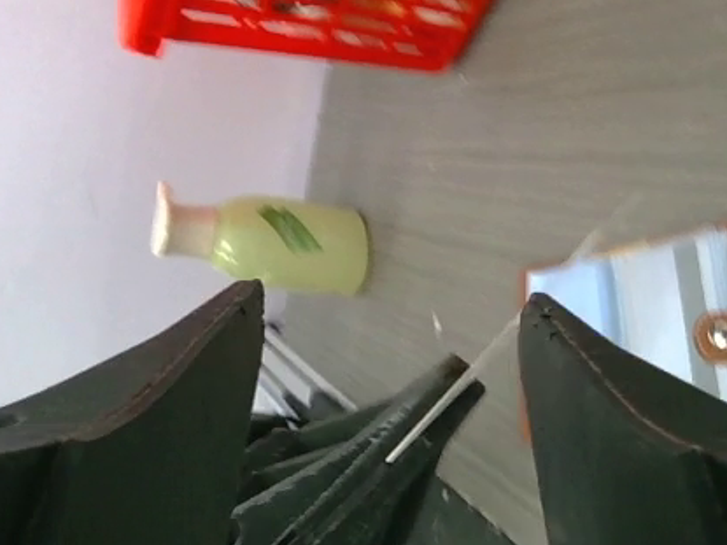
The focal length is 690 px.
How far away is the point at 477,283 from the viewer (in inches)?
18.51

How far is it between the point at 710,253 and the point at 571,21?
0.181m

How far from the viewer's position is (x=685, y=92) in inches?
12.83

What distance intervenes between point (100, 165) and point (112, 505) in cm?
71.7

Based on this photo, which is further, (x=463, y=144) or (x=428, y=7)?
(x=463, y=144)

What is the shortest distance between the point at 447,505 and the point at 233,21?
355mm

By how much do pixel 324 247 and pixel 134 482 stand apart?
51.5cm

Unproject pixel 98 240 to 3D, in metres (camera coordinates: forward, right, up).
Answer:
(0.749, -0.283, 0.035)

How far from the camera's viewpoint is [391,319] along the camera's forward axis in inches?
22.56

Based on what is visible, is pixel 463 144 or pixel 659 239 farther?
pixel 463 144

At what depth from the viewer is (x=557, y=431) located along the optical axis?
0.372 feet

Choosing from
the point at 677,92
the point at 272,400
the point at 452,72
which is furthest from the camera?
the point at 272,400

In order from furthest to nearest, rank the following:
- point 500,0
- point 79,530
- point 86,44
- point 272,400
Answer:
point 272,400, point 86,44, point 500,0, point 79,530

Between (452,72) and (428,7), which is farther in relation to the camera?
(452,72)

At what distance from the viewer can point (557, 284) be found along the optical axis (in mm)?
390

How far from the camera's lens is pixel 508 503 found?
0.421 m

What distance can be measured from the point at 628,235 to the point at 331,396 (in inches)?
14.69

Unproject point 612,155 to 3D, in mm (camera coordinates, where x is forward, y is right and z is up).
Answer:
(367, 137, 65)

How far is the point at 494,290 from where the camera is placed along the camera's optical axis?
1.481 feet

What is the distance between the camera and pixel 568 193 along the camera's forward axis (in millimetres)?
396

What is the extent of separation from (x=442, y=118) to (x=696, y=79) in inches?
9.23

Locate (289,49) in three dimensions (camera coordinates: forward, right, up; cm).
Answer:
(45.7, -4.9, 15.1)

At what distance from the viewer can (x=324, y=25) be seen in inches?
17.73
